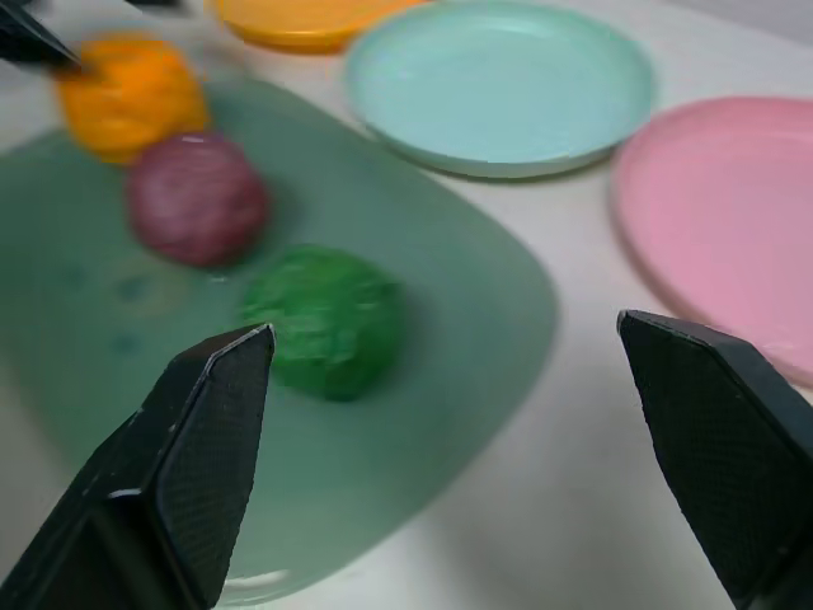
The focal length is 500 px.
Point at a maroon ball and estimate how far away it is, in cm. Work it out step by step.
Location: (196, 193)
Edges: (146, 151), (244, 250)
Span in the image = sqrt((244 - 146)^2 + (250 - 151)^2) = 139 px
Real span: about 5.9 cm
Distance from the camera = focal length * real span / span in the image = 500 * 5.9 / 139 = 21.2 cm
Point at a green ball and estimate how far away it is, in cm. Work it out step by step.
Location: (332, 305)
Edges: (248, 292), (398, 352)
Span in the image = sqrt((398 - 248)^2 + (352 - 292)^2) = 162 px
Real span: about 5.8 cm
Distance from the camera = focal length * real span / span in the image = 500 * 5.8 / 162 = 17.9 cm
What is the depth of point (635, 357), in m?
0.09
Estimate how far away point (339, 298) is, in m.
0.17
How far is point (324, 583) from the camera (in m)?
0.16
